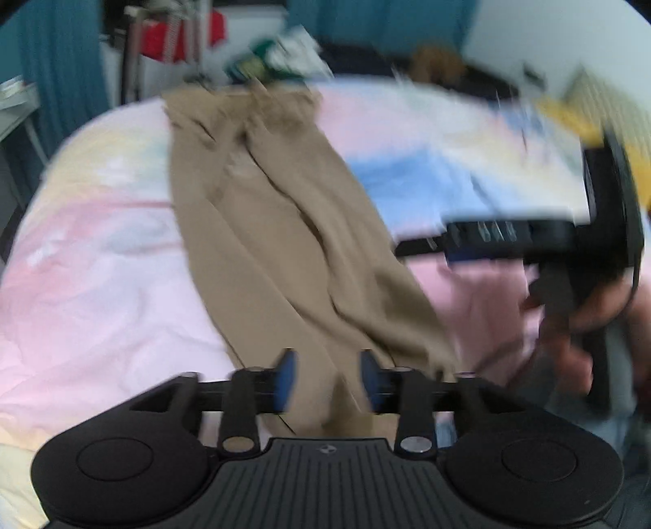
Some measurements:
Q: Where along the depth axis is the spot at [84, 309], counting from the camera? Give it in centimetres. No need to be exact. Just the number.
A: 20
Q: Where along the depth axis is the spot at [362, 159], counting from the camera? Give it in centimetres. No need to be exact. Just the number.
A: 38
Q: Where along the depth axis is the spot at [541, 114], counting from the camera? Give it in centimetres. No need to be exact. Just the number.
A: 76
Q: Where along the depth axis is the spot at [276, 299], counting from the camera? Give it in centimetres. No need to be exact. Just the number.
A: 21
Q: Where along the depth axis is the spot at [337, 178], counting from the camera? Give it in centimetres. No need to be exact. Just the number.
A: 32
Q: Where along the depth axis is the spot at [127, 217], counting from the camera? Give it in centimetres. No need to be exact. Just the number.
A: 27
